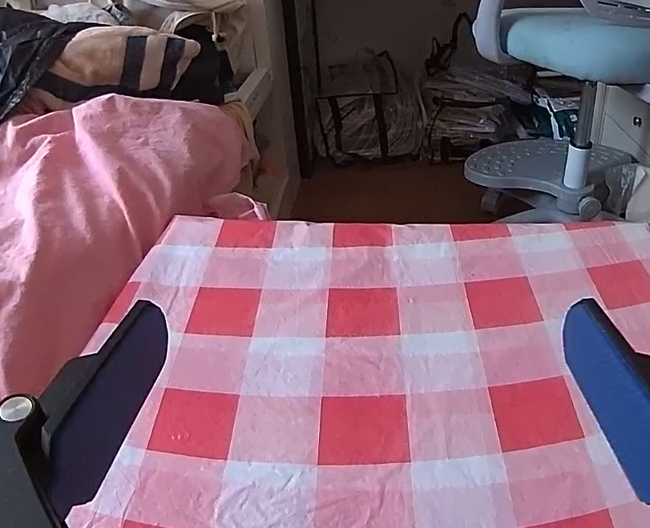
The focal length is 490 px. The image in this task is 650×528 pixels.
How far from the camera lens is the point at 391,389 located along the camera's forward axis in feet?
1.087

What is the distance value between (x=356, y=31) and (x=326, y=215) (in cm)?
69.5

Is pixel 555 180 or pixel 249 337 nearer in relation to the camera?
pixel 249 337

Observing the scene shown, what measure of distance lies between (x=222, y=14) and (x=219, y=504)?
938mm

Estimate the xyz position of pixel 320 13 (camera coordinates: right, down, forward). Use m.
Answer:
(-0.025, -0.833, 1.503)

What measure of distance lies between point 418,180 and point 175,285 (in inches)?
42.24

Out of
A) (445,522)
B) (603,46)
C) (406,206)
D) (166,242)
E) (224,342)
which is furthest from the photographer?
(406,206)

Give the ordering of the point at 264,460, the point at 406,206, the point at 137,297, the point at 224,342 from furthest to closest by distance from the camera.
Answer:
1. the point at 406,206
2. the point at 137,297
3. the point at 224,342
4. the point at 264,460

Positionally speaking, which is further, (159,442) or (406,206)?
(406,206)

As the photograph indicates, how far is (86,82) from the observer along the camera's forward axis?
0.634 m

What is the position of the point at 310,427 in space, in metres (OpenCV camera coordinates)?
(-0.011, 0.108, 0.314)

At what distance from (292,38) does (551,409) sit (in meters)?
1.154

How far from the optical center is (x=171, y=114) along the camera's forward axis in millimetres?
616

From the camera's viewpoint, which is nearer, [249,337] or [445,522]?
[445,522]

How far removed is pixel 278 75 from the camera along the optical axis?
1.152 meters

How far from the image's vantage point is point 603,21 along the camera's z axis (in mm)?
576

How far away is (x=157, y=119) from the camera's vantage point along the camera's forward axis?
60.2 centimetres

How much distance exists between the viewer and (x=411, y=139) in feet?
4.657

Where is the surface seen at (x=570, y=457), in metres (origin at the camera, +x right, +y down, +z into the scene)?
(0.148, 0.129, 0.267)

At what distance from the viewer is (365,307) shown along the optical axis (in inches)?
15.61

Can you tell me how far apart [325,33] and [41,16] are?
1.031 meters

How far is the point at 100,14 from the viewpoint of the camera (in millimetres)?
818

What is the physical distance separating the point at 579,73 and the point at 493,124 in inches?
31.01
